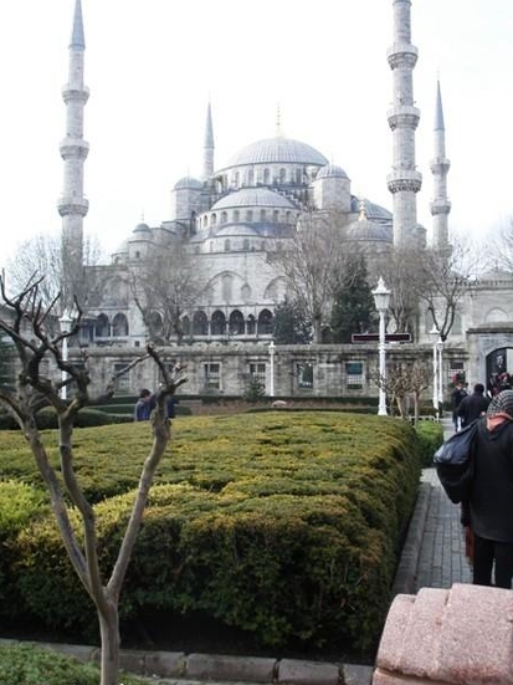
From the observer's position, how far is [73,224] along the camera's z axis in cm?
5375

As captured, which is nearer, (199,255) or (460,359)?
(460,359)

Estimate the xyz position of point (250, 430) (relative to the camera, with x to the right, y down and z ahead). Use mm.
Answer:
(-87, 1238, 10682)

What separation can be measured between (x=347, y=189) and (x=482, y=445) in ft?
240

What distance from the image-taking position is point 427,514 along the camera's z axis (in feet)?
32.2

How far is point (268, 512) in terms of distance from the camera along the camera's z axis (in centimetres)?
482

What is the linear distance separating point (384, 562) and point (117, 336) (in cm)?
6332

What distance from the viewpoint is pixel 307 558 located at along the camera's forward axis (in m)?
4.55

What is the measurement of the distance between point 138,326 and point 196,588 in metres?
61.2

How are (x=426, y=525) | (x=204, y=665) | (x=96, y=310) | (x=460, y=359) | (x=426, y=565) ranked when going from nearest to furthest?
(x=204, y=665)
(x=426, y=565)
(x=426, y=525)
(x=460, y=359)
(x=96, y=310)

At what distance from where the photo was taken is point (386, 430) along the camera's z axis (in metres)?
10.7

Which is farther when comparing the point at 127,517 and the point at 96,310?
the point at 96,310

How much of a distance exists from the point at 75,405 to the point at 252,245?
67467 millimetres

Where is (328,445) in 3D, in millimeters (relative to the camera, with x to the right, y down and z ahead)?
(810, 1158, 8549)

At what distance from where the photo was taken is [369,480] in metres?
6.42

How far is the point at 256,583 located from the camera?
449 cm

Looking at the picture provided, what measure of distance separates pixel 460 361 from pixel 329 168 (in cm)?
4800

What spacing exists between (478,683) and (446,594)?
0.40 m

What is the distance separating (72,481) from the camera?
2.60 m

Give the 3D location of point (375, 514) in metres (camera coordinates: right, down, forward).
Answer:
(0.86, 1.24, 5.50)

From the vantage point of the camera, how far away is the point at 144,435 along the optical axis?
10.3 meters

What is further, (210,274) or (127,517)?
(210,274)

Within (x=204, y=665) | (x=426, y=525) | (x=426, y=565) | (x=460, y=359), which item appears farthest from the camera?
(x=460, y=359)
